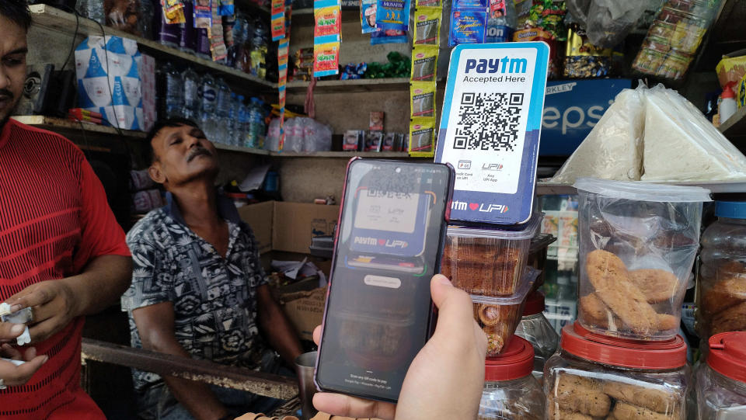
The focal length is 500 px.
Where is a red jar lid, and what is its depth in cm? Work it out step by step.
Location: (623, 349)
Edge pixels: (562, 341), (685, 359)
Size in pixels = √((685 - 562)² + (359 - 341)²) = 124 px
Actual size ≈ 14.5 cm
Depth = focal length · actual size / size in pixels = 500 · 14.5 / 124 = 58.5 cm
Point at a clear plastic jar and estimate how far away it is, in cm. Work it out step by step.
Location: (615, 379)
Edge pixels: (544, 376), (687, 380)
Size in pixels = √((687 - 544)² + (380 - 376)²) = 143 px
Actual size ≈ 16.9 cm
Depth = focal length · actual size / size in pixels = 500 · 16.9 / 143 = 59.1 cm
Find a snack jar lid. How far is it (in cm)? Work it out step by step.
Location: (643, 190)
Edge pixels: (573, 185), (711, 199)
Size in pixels = √((711 - 573)² + (199 - 185)²) = 139 px
Actual size ≈ 17.1 cm
Depth = focal length · actual size / size in pixels = 500 · 17.1 / 139 = 61.5 cm
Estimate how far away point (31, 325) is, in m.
0.743
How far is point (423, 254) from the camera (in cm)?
53.1
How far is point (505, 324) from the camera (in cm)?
64.6
